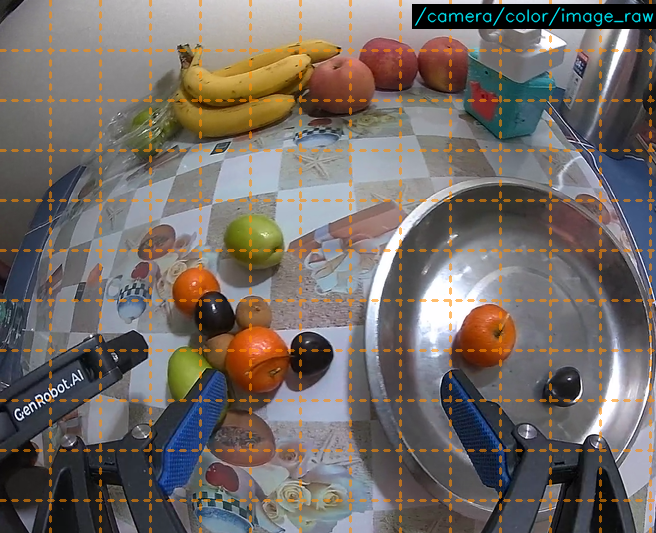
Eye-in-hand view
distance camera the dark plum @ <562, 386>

125 millimetres

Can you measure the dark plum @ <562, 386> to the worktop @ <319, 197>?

237 millimetres

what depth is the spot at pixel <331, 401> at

167 millimetres

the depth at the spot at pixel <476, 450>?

69 millimetres

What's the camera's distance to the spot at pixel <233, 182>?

268 millimetres

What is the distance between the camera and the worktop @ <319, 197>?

241 millimetres

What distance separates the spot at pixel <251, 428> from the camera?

165 millimetres

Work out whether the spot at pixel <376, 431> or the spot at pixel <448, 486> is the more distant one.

The spot at pixel <376, 431>

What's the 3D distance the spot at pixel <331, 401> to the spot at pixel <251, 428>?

59 millimetres

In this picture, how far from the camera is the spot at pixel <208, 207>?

260 millimetres

